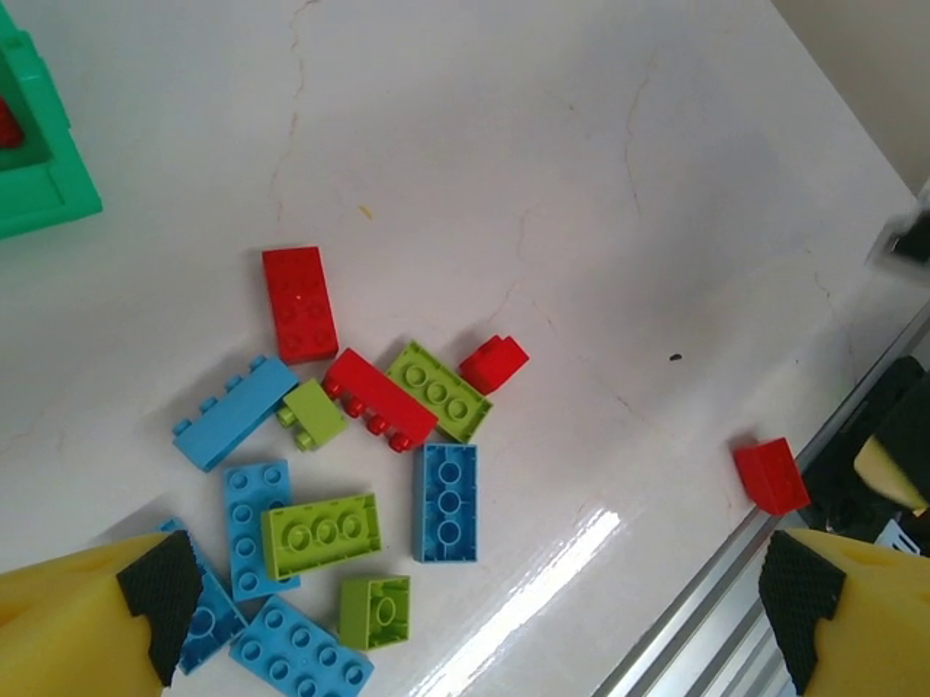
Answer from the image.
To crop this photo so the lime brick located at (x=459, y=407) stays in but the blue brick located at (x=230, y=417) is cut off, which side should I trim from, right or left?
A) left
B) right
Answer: A
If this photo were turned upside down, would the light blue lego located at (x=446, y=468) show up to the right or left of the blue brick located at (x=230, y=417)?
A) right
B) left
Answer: B
